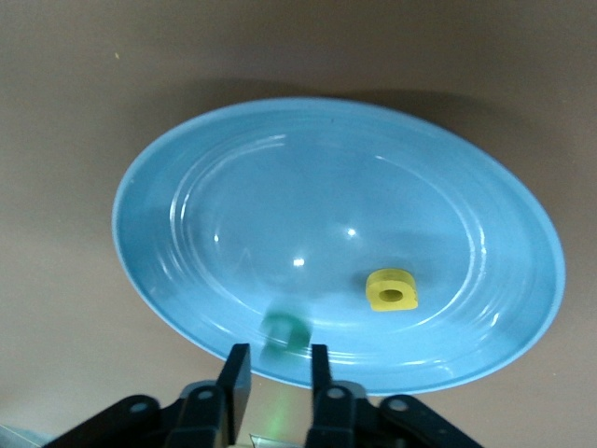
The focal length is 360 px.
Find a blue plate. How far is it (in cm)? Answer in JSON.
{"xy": [257, 215], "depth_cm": 16.6}
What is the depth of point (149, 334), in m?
0.29
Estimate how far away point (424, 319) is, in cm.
19.3
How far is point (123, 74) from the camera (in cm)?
13.6
